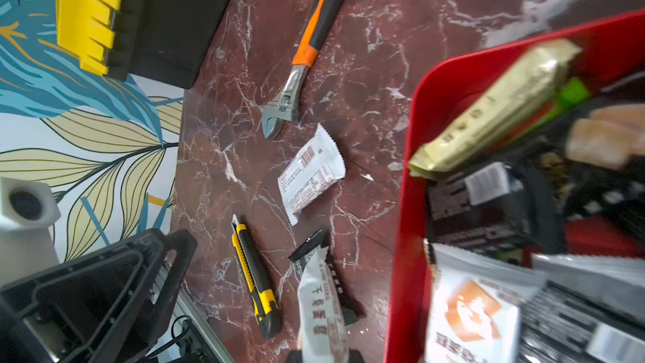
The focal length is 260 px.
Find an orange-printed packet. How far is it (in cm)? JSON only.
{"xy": [480, 289], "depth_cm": 14.0}
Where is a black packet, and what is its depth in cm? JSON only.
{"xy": [314, 243], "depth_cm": 26.4}
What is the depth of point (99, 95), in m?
0.49
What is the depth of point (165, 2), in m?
0.36
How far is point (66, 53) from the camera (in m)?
0.45
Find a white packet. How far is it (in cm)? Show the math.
Position in the image: (314, 170)
Edges: (281, 199), (336, 145)
Size in pixels = √((336 − 281)² + (199 − 145)²) = 77 px
True size ≈ 8.3 cm
Distance from the camera = focal length × true size / size in pixels = 260 × 8.3 / 77 = 28.0 cm
